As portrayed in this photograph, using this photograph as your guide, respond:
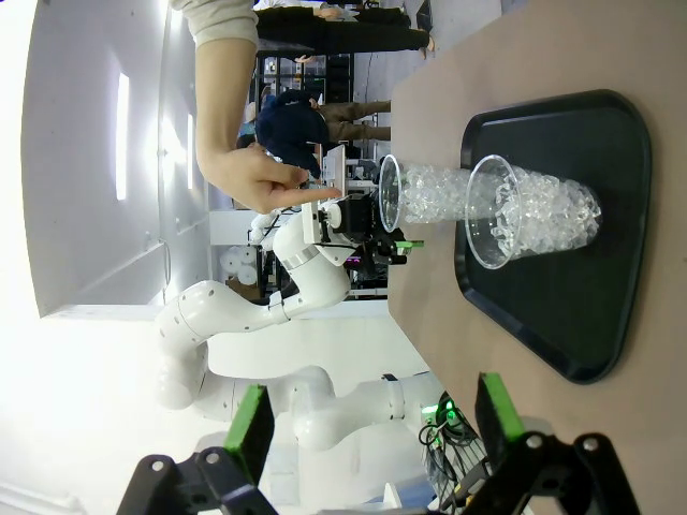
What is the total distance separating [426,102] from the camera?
727 millimetres

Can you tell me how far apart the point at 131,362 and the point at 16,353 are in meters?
0.534

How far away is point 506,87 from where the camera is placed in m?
0.443

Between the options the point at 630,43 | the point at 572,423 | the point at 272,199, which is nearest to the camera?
the point at 630,43

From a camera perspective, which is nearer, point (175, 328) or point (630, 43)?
point (630, 43)

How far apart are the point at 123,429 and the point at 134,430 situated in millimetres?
43

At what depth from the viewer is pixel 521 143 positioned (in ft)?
1.368

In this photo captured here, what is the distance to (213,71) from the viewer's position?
43.6 centimetres

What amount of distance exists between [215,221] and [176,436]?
13.831 feet

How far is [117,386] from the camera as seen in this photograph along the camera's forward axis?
3.666ft

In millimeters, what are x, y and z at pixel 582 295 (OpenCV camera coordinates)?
(240, 24, 327)

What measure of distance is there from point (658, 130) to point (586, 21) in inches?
5.76

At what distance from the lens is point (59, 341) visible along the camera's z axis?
3.604 feet

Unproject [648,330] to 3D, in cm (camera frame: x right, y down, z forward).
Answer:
(25.5, 4.9, 24.2)

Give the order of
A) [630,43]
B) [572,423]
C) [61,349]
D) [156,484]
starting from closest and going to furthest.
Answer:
[156,484]
[630,43]
[572,423]
[61,349]

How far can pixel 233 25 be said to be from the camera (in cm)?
42.7

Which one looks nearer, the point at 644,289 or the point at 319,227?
the point at 644,289

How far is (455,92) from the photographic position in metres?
0.600

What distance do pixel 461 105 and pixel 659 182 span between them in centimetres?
41.1

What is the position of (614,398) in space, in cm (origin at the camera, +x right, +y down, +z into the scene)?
(25.6, 11.7, 28.0)

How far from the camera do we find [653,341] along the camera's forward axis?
236mm
